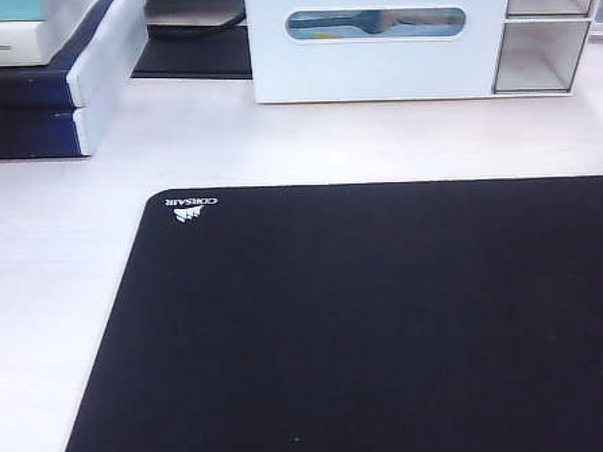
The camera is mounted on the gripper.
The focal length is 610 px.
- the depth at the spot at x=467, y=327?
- about 26.8 cm
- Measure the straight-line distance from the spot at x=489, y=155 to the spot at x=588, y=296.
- about 13.3 cm
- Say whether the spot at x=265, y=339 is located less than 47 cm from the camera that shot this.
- yes
